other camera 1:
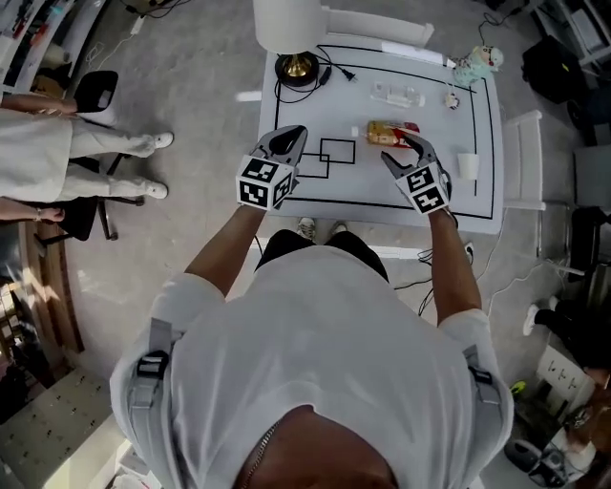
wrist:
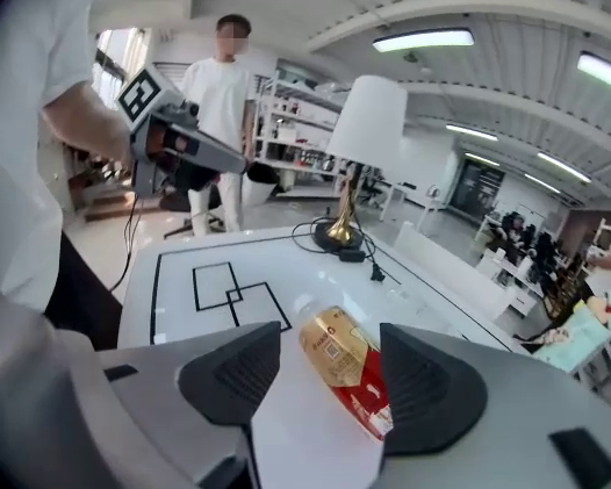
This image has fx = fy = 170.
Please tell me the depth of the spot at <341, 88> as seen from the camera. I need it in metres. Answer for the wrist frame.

Somewhere near 2.29 m.

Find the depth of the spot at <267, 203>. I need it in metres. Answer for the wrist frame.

Its depth is about 2.91 m.

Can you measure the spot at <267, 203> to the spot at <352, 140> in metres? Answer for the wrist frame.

approx 2.76 m

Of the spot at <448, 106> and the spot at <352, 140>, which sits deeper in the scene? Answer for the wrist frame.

It's the spot at <448, 106>.

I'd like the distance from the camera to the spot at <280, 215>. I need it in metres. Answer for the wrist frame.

About 2.58 m from the camera.

